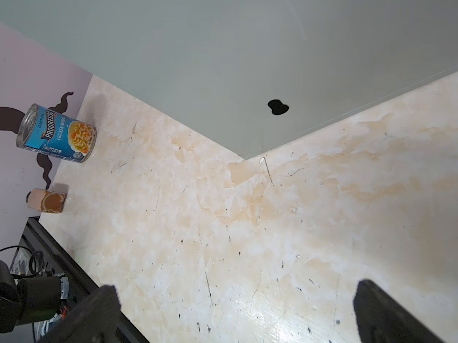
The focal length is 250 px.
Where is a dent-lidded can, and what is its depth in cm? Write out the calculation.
Position in the image: (54, 135)
Edge pixels: (50, 155), (63, 115)
Size in pixels = sqrt((63 - 50)**2 + (155 - 115)**2) = 42 px
Real size ~ 7.9 cm
Distance = focal length * real size / size in pixels = 250 * 7.9 / 42 = 47.0 cm
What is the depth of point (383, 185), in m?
0.204
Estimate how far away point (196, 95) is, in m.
0.178
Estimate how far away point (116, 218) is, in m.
0.413
